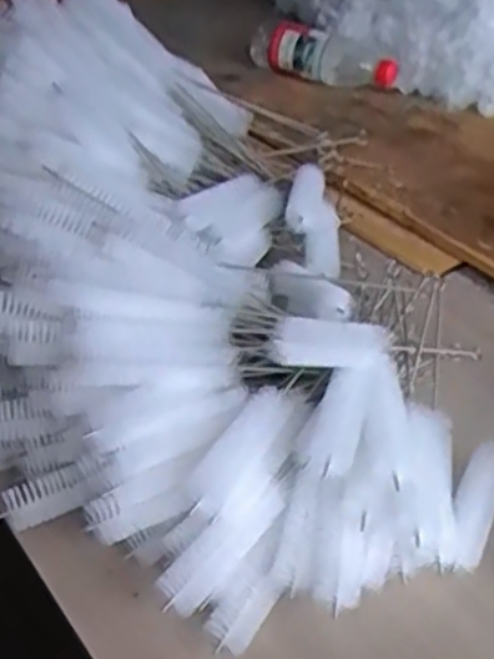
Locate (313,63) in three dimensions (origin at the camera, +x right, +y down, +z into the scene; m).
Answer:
(0.094, -0.372, 1.317)

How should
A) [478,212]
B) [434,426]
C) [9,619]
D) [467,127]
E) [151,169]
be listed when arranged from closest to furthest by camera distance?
1. [434,426]
2. [151,169]
3. [478,212]
4. [467,127]
5. [9,619]

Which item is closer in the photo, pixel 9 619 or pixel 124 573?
pixel 124 573

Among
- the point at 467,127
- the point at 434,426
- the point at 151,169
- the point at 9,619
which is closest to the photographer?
the point at 434,426

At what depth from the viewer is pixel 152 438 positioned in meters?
0.58

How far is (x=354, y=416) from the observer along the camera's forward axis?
1.999 ft

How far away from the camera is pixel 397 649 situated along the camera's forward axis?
0.53 meters

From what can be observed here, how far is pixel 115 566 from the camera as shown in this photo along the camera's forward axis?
595 millimetres

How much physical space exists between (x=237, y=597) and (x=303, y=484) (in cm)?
9.6

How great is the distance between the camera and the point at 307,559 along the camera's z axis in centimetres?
56.6

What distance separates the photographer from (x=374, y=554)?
0.57 metres

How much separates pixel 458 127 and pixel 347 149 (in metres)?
0.21

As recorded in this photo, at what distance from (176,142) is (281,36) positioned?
0.52 metres

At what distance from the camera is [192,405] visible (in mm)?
617

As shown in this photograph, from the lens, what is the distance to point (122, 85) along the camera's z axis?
0.84m

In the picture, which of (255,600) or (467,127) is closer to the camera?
(255,600)

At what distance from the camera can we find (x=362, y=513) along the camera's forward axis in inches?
22.62

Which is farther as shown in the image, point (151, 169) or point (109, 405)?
point (151, 169)

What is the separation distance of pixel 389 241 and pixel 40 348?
0.52m

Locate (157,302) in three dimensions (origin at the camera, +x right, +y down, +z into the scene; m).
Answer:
(-0.067, -0.017, 0.637)

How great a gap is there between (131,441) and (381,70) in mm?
881

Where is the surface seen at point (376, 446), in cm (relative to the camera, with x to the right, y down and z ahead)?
(9.1, 8.4, 59.2)

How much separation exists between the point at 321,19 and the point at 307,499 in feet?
3.22
